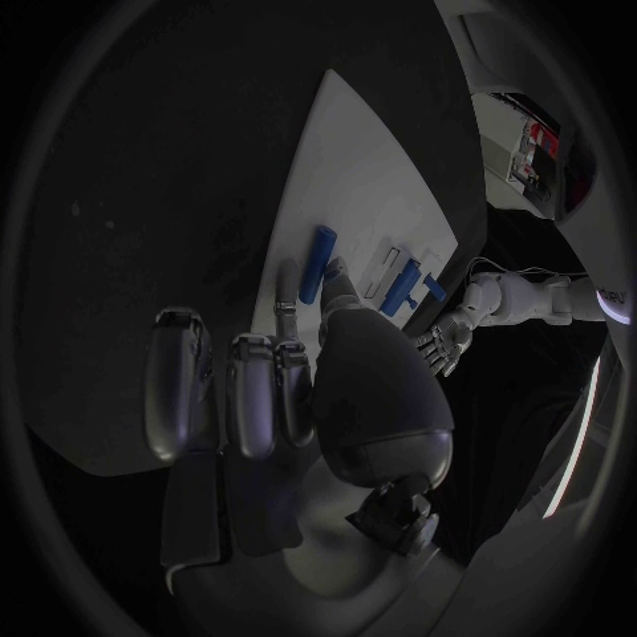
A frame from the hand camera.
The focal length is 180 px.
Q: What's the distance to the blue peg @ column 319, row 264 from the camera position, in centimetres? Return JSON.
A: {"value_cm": 13.8}
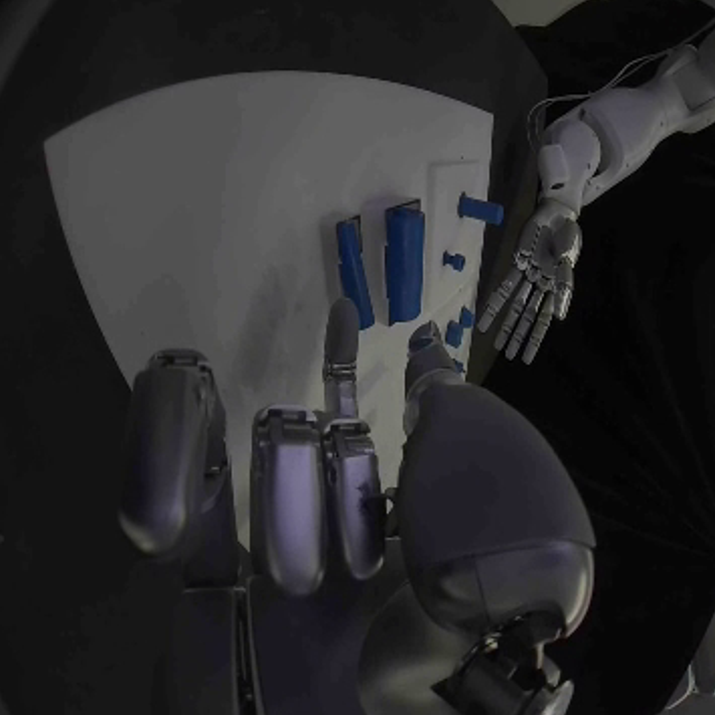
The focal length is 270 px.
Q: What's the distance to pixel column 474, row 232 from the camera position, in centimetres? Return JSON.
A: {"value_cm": 33.6}
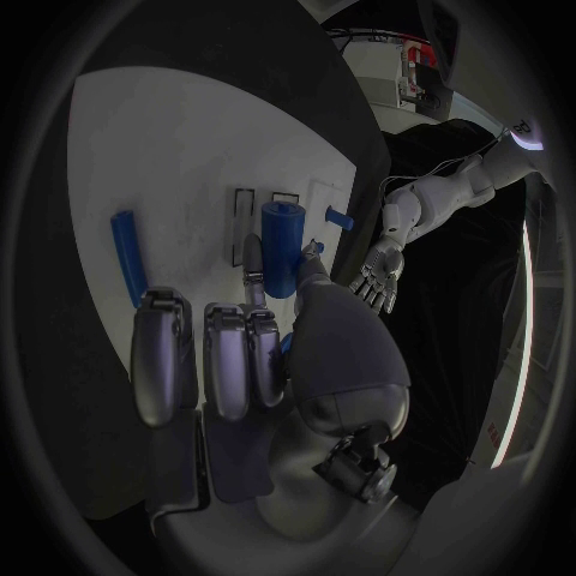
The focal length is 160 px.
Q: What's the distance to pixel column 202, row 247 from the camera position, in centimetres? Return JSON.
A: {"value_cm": 12.3}
